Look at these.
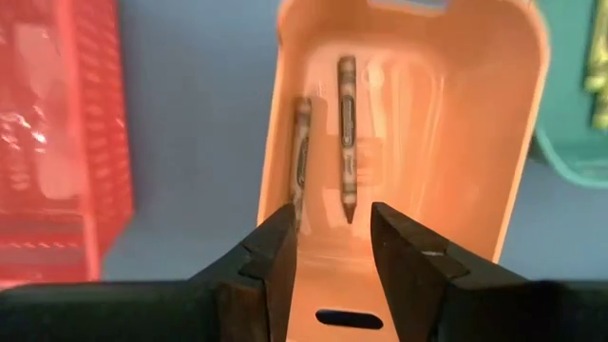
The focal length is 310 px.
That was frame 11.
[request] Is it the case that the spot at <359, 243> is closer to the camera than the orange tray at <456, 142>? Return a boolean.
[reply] False
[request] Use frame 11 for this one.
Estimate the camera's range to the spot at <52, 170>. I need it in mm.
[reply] 171 mm
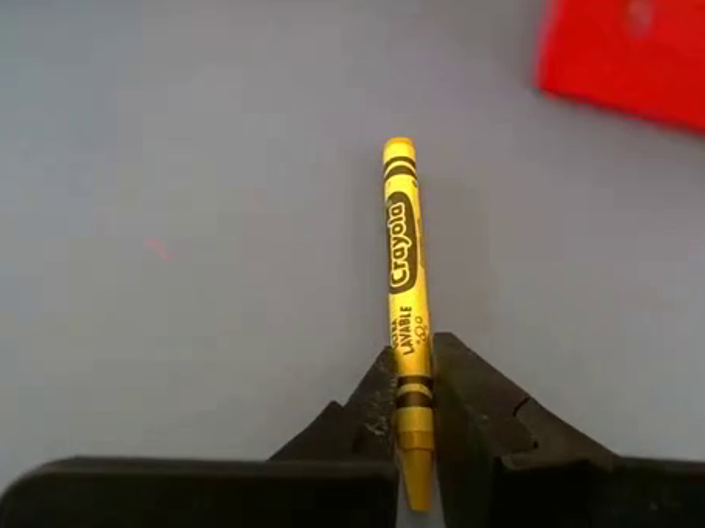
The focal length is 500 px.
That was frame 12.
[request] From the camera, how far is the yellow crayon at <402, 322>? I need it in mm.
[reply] 104 mm
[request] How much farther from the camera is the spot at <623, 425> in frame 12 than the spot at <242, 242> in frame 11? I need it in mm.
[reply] 39 mm
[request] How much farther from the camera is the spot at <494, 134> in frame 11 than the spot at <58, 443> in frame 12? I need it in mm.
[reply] 33 mm
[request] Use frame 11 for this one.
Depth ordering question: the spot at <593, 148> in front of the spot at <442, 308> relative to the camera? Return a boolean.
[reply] False
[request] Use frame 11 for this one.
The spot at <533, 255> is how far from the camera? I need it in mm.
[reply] 194 mm
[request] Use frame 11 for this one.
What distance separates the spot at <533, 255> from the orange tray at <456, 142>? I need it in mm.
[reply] 102 mm
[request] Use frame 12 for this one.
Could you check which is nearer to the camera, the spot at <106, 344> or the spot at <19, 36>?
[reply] The spot at <106, 344>
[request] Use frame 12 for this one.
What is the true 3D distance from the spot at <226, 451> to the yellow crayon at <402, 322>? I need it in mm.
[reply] 45 mm
